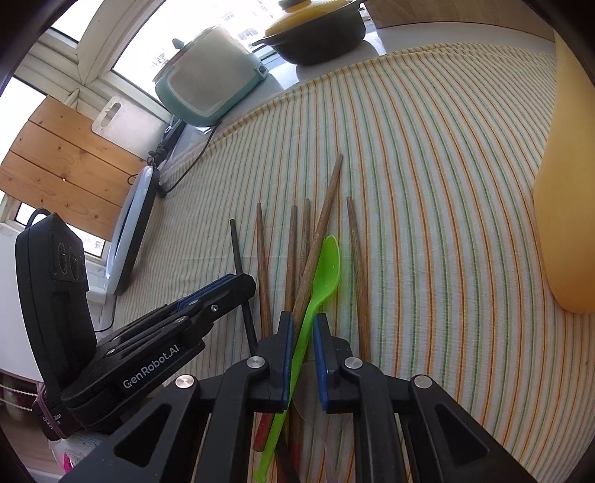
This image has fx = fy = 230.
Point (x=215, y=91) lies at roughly 28 cm from the camera.
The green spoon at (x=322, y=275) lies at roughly 14 cm from the camera.
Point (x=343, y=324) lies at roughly 13 cm from the camera.
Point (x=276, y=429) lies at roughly 11 cm from the camera.
